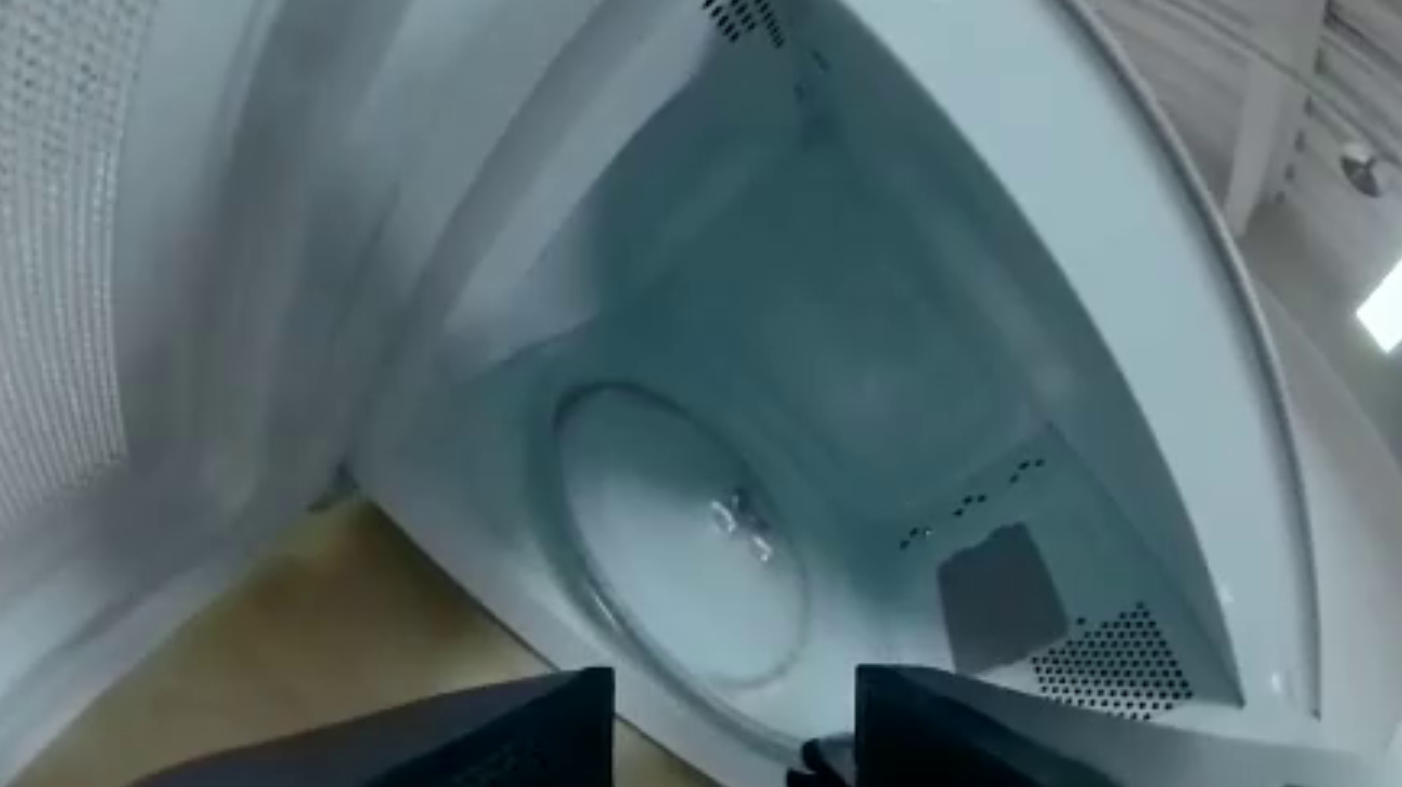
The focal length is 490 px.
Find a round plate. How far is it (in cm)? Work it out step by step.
Location: (675, 552)
Opposite edges: (588, 392), (762, 680)
Apparent span = √((762 - 588)² + (680 - 392)²) = 336 px
Real span ≈ 17.0 cm
Depth = focal length × real span / apparent span = 490 × 17.0 / 336 = 24.8 cm
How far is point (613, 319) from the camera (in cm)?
29.0
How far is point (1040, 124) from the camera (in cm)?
7.3
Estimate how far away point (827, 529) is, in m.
0.355
